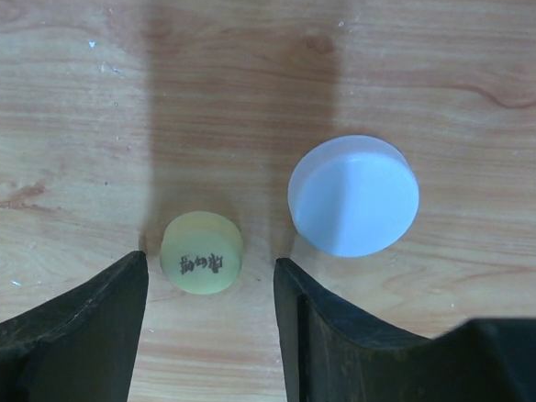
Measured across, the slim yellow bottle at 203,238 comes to 1.1 in.
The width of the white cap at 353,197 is 1.5 in.
